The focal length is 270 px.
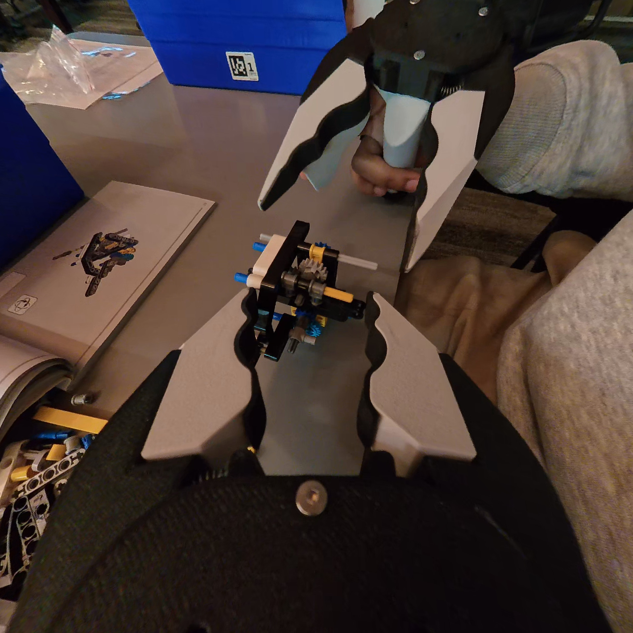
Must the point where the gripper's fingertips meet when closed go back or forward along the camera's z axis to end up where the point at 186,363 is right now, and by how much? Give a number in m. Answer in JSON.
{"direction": "back", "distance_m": 0.067}

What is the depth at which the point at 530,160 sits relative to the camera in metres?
0.223

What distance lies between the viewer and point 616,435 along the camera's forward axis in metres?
0.115

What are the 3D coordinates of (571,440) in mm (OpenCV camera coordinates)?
(122, 59, 127)

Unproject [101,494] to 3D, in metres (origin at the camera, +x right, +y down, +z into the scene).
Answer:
(-0.043, 0.036, 0.054)

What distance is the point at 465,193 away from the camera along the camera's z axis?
136.9cm

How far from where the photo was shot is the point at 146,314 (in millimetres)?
205

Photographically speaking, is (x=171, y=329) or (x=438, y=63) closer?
(x=438, y=63)

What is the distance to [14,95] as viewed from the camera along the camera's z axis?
206 mm

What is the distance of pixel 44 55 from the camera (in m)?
0.382

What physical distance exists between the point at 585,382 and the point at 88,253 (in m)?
0.361

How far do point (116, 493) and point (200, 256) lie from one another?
21.0 cm

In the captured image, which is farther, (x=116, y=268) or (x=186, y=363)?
(x=116, y=268)

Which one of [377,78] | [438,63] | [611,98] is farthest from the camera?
[611,98]

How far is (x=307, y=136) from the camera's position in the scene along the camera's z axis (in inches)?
6.02

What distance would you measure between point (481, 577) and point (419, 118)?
0.700ft

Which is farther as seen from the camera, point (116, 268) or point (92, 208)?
point (92, 208)

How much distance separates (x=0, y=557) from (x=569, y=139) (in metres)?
0.443

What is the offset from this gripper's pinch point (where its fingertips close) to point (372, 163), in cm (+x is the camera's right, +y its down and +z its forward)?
(4.3, -10.5, 5.4)

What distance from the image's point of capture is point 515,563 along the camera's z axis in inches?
1.67

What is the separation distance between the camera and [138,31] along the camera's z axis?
254.3 cm

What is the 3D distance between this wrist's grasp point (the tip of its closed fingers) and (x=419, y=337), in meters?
0.070

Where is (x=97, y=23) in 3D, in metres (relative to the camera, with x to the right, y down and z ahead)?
(-2.206, -2.950, 2.678)

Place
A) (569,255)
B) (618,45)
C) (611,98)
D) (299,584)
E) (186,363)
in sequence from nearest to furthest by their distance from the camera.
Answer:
(299,584) < (186,363) < (611,98) < (569,255) < (618,45)

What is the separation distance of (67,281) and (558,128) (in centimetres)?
41.1

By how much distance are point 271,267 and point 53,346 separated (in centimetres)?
17.5

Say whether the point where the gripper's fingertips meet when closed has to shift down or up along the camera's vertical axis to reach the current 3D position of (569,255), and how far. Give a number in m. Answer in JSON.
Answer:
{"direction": "up", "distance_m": 0.042}
